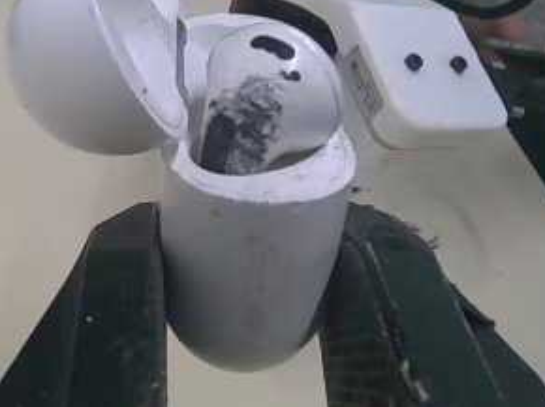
(1) How far does the camera sit from the case at (252,257)?
Solution: 2.9 in.
(2) Looking at this photo, would you say the surface at (175,107) is nearer to the camera than the surface at (532,224)? Return a boolean.
Solution: True
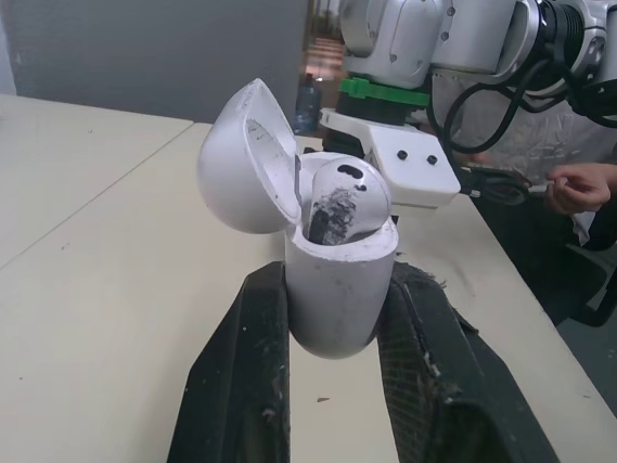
(3) How far does the camera sit from the surface at (383,168)?
Solution: 8.9 in.
(4) Looking at this photo, would you say the surface at (608,100) is nearer to the camera than the case at (336,280)? Return a boolean.
Solution: False
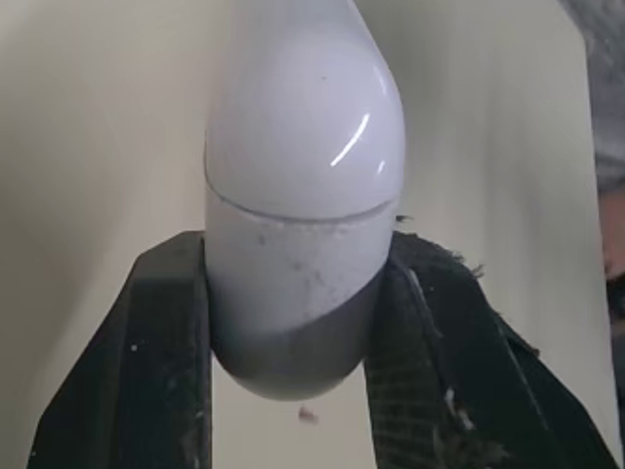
(5) How far does the camera sit from the surface at (115,199)?
Solution: 6.3 in.
(6) Looking at this photo, would you say the surface at (122,151) is nearer to the camera than the surface at (104,359)? Return a boolean.
Solution: False
